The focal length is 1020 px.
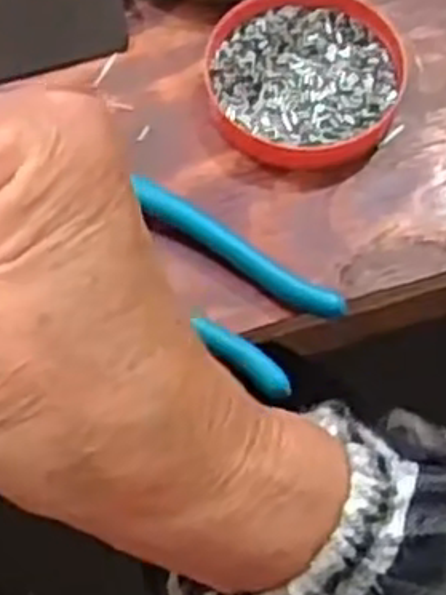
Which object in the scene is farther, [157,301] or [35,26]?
[35,26]

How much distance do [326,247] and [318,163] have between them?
1.47 inches

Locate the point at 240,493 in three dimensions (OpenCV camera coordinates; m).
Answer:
(0.003, 0.040, 0.209)

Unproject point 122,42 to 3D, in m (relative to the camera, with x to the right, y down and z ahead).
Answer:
(-0.044, -0.111, 0.439)

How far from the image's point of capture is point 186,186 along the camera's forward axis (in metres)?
0.409

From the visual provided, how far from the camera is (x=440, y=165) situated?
416 millimetres

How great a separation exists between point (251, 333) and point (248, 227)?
0.044 m

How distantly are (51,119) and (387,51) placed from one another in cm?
26.8

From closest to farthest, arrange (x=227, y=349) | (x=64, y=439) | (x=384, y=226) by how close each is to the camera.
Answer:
(x=64, y=439) < (x=227, y=349) < (x=384, y=226)

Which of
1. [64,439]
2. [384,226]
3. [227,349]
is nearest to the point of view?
[64,439]

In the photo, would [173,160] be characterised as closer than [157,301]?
No

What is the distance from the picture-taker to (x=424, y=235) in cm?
40.3

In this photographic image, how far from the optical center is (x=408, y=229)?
0.404m

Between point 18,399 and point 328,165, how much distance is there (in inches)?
10.06

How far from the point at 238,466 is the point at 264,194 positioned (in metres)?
0.215

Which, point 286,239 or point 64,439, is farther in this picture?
point 286,239

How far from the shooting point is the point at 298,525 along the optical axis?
0.713 ft

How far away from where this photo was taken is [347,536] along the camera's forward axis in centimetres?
22.3

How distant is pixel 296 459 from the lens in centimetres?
22.0

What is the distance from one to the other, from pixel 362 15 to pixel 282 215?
9.8cm

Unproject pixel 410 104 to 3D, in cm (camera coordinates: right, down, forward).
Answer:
(7.7, -8.0, 42.8)

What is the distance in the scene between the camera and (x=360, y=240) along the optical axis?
40.0 cm

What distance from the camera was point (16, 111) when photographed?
0.191 metres
